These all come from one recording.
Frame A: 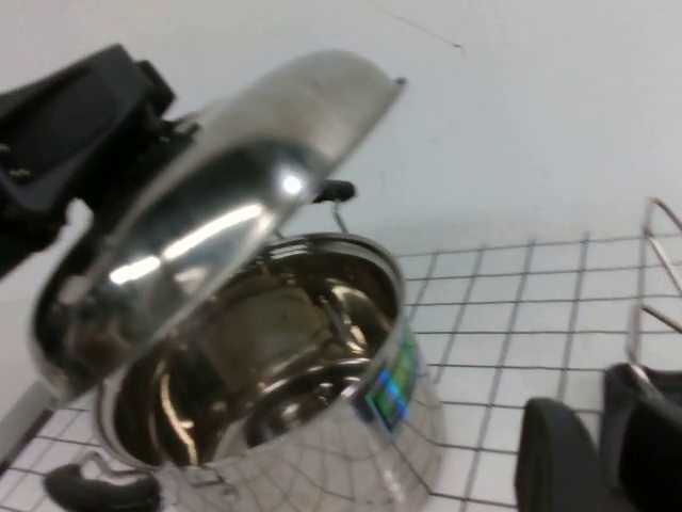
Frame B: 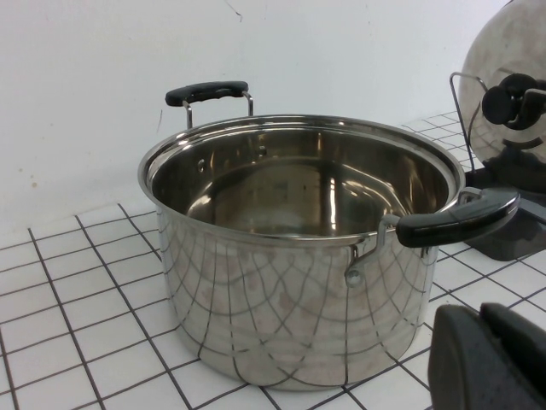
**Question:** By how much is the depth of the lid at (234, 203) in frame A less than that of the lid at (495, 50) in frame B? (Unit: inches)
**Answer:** 11.4

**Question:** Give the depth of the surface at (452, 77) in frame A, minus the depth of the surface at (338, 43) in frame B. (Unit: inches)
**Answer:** -6.8

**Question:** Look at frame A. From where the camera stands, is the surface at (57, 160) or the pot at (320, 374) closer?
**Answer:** surface at (57, 160)

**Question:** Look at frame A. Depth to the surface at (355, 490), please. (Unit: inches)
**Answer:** 15.5

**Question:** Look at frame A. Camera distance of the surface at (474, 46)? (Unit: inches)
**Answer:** 20.0

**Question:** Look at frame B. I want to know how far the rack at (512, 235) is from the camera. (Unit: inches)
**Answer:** 20.7

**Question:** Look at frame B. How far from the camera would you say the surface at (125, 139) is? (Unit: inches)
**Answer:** 22.1

